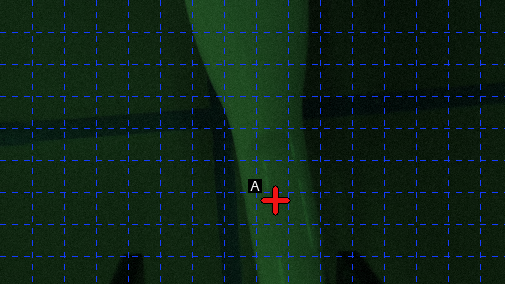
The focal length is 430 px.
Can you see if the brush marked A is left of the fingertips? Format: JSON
{"answer": false}
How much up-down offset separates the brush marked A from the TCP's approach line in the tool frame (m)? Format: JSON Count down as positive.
{"down_m": -0.033}
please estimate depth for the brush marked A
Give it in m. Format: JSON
{"answer_m": 0.141}
